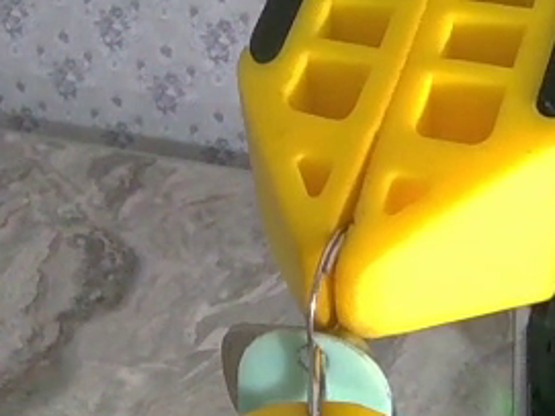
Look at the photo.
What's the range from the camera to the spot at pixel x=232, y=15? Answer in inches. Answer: Approximately 30.9 inches
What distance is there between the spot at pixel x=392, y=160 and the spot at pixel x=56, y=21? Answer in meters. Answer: Approximately 0.802 meters
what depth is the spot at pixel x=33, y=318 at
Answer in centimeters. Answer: Approximately 58.6 centimeters
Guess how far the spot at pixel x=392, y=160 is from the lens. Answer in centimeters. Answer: Approximately 10.4 centimeters
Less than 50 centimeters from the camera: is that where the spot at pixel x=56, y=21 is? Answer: No
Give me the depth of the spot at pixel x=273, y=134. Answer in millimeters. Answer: Approximately 111 millimeters
